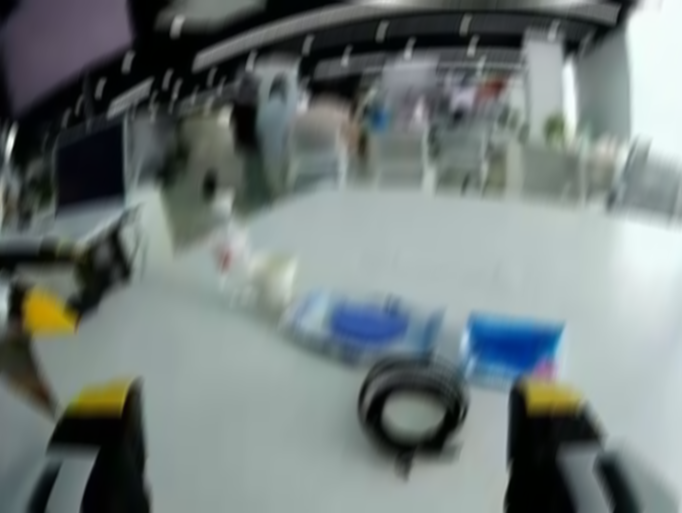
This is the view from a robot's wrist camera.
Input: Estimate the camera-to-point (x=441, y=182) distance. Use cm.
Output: 298.8
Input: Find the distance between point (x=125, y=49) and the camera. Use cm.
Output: 43.5
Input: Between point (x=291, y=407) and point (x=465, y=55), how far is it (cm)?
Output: 652.2
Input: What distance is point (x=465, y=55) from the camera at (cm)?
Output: 484.7
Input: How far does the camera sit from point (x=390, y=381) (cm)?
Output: 33.8
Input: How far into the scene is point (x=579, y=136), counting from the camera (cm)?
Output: 259.9
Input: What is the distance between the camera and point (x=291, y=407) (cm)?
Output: 31.0
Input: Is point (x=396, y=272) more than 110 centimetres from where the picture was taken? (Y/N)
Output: N.
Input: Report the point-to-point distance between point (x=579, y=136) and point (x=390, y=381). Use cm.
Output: 376.1
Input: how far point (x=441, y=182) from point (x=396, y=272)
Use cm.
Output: 269.3
